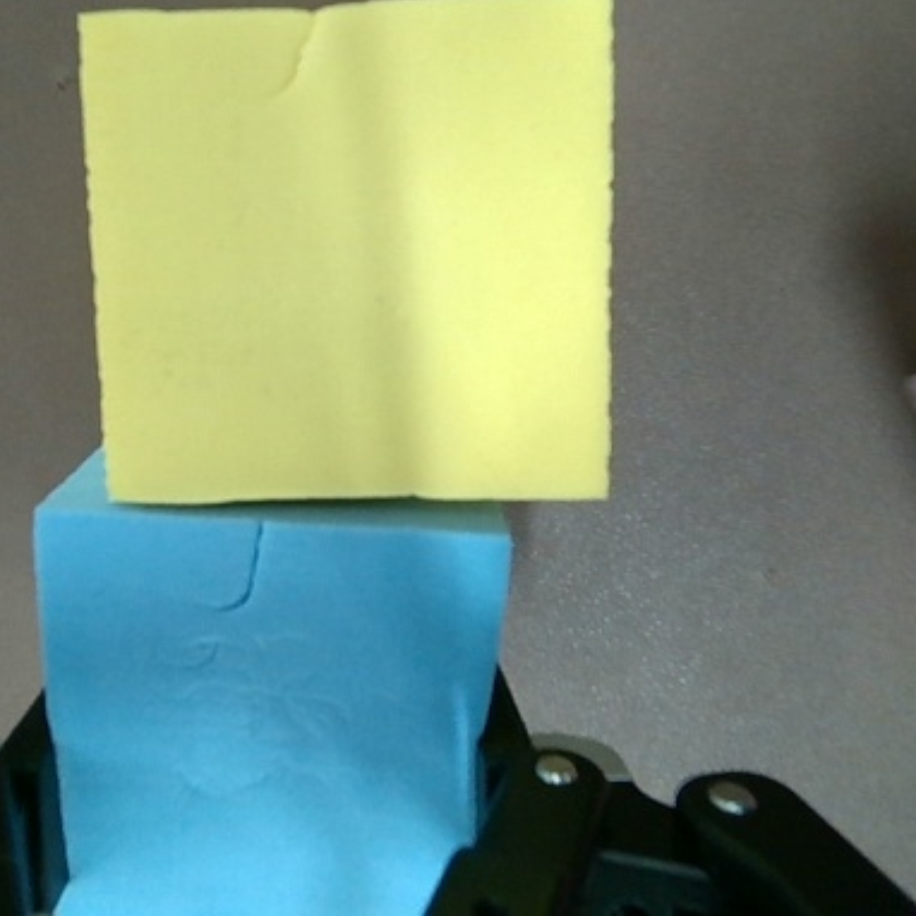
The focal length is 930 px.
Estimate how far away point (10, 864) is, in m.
0.091
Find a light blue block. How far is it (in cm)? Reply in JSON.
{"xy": [269, 670], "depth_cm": 11.1}
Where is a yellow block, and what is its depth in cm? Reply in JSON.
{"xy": [353, 197], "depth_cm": 10.6}
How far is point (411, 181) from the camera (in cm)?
10.5
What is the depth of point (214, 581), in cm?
11.0
